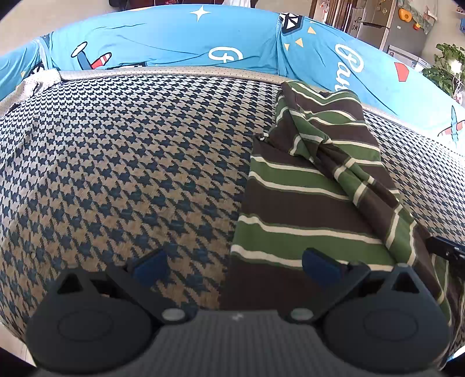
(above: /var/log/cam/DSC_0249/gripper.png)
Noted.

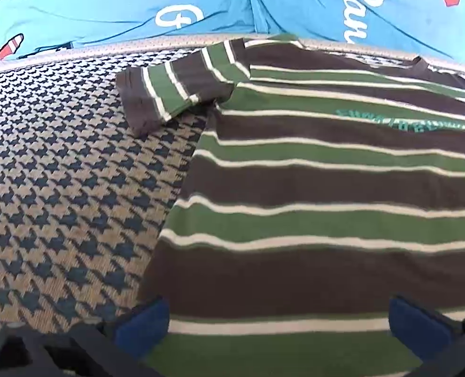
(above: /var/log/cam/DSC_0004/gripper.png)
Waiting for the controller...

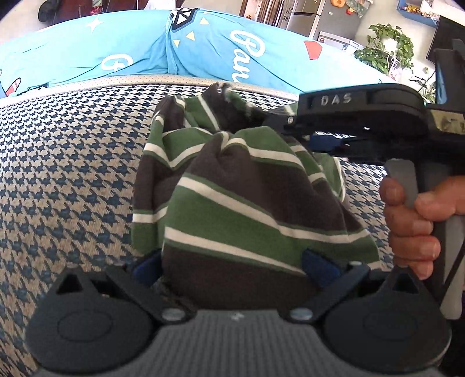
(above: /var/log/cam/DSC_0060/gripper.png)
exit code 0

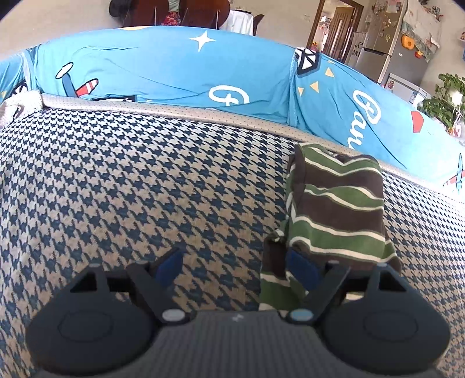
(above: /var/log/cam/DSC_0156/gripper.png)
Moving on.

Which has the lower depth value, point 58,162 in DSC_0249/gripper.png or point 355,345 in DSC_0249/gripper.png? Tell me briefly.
The closer one is point 355,345 in DSC_0249/gripper.png.
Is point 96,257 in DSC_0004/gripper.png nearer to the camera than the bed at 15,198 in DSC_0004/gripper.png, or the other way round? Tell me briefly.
Point 96,257 in DSC_0004/gripper.png is nearer.
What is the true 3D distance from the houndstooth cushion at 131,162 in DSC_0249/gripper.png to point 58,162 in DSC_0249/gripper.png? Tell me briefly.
It's about 11 centimetres.
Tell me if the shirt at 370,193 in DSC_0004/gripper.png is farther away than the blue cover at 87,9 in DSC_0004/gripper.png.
No
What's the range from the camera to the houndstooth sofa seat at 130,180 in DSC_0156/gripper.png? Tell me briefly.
24 centimetres from the camera.
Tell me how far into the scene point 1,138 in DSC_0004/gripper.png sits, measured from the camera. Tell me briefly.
Somewhere near 33 centimetres.
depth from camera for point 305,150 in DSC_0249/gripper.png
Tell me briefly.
25 centimetres, roughly.
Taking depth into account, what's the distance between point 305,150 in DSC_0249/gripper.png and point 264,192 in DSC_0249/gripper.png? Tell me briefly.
Just about 9 centimetres.
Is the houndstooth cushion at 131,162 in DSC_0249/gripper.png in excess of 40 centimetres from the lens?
No
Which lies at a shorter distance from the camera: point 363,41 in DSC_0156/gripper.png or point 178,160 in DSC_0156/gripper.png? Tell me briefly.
The closer one is point 178,160 in DSC_0156/gripper.png.
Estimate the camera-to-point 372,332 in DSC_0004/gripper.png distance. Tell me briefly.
The depth is 15 centimetres.
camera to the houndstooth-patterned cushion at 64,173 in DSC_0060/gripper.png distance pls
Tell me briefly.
Depth: 19 centimetres.
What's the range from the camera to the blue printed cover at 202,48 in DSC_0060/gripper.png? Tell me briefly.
38 centimetres or so.
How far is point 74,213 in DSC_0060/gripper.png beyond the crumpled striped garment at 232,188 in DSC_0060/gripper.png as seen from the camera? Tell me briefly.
My estimate is 4 centimetres.
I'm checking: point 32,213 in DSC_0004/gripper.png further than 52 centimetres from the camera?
No
